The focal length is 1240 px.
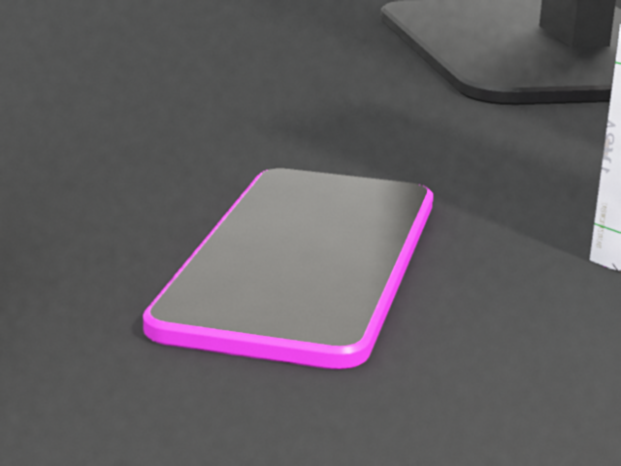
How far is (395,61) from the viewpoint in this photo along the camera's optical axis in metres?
0.756

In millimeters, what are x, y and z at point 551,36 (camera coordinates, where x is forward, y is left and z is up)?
(786, -152, 124)

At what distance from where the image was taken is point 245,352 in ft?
1.329

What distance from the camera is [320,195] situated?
0.521 meters

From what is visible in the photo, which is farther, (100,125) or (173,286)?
(100,125)

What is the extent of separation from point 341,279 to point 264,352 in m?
0.054

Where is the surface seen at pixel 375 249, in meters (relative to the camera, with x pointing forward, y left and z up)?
(0.472, -0.024, -0.006)

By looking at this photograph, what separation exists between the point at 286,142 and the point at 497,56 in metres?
0.185

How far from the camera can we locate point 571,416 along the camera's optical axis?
14.92 inches

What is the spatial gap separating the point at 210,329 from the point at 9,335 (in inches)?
2.70

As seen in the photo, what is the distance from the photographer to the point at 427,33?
2.567 feet

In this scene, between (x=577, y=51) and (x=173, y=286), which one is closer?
(x=173, y=286)

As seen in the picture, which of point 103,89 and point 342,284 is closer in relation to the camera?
point 342,284

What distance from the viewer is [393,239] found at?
1.577ft

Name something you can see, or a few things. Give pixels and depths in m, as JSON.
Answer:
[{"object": "phone", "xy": [295, 270], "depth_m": 0.451}]

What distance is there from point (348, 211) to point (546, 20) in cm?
34.6

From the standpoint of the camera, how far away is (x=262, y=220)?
1.620 feet

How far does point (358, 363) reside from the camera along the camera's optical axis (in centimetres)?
40.2
